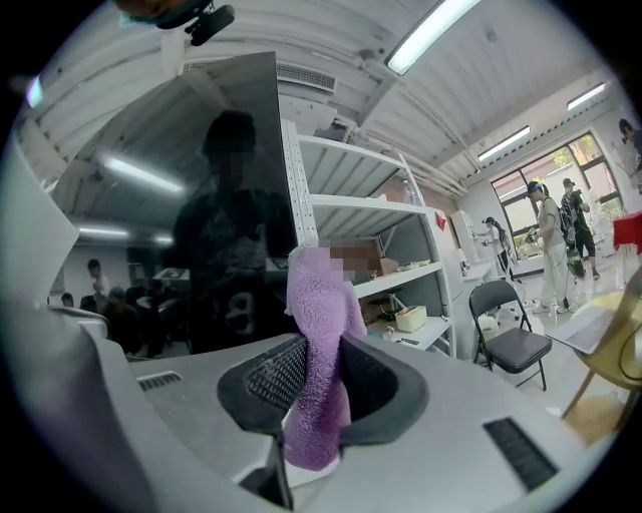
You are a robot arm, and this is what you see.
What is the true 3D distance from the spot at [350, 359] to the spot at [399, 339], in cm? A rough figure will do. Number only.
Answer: 101
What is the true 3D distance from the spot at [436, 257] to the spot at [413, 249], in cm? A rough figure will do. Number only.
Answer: 23
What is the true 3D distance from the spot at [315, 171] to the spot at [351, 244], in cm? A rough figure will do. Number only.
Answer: 71
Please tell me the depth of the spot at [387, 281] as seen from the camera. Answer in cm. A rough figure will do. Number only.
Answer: 68
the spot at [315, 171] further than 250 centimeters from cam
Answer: no
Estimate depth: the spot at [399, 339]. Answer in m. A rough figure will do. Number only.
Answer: 0.86
